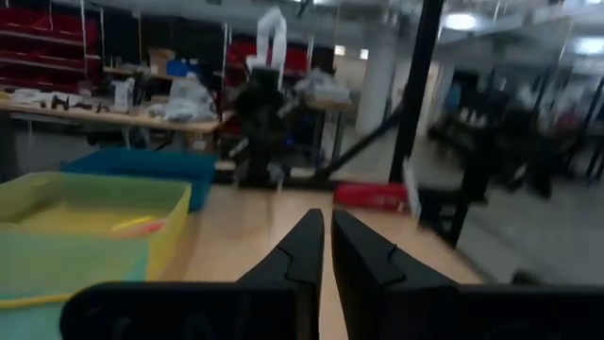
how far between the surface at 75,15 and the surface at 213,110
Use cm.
about 271.1 cm

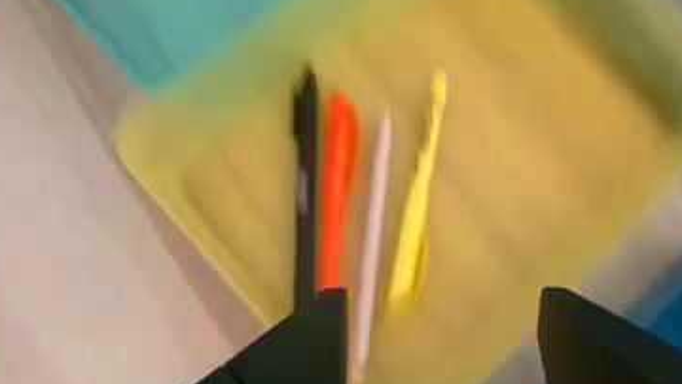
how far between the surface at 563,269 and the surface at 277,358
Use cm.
about 28.7 cm

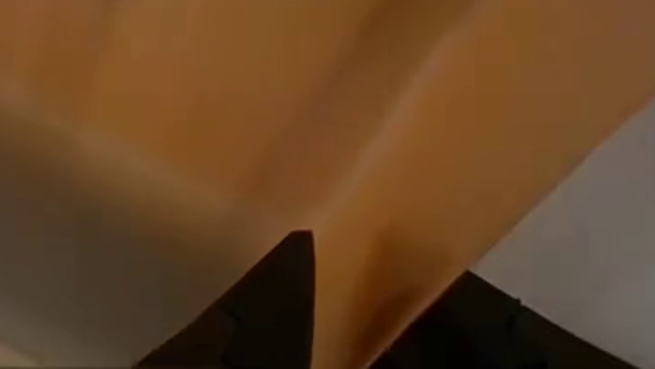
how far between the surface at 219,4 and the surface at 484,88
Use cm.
about 6.2 cm

